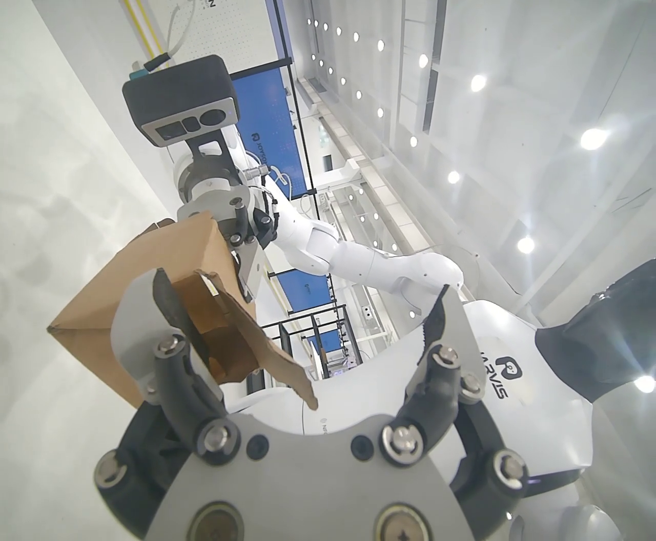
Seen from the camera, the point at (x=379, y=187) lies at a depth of 249 inches.
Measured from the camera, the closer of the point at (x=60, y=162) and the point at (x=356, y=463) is the point at (x=356, y=463).
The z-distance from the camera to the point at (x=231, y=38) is 81 inches.
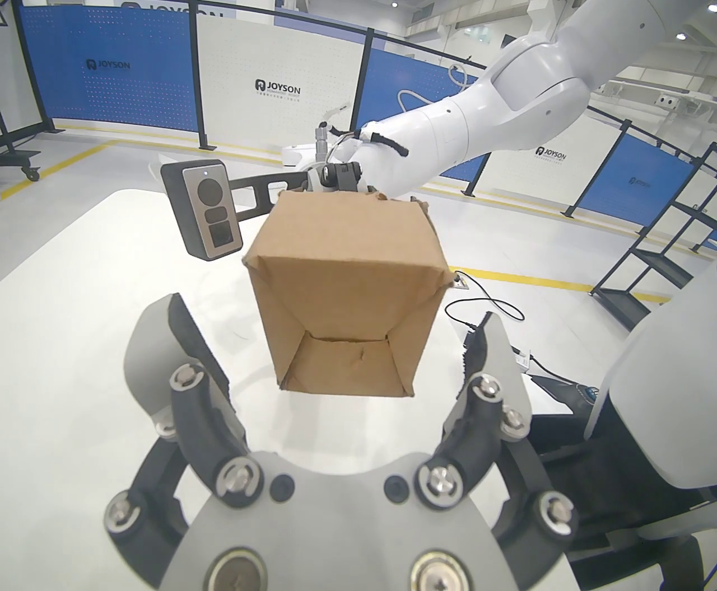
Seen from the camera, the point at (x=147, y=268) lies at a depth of 14 inches.
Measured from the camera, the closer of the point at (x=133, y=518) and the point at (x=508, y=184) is the point at (x=133, y=518).
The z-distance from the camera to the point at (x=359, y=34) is 84 inches.
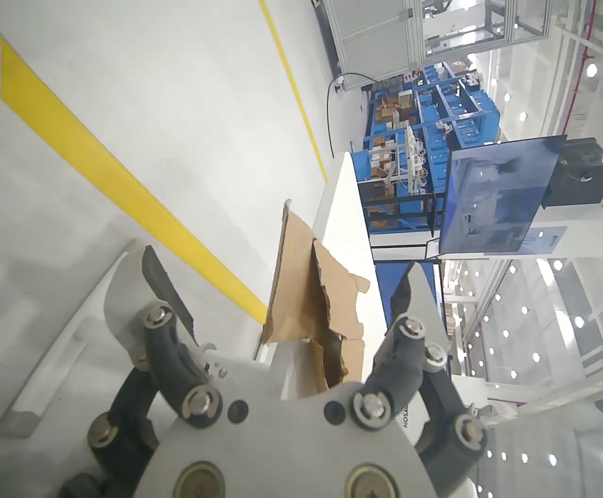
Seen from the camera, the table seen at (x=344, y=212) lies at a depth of 10 inches.
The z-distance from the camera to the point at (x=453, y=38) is 89 inches.
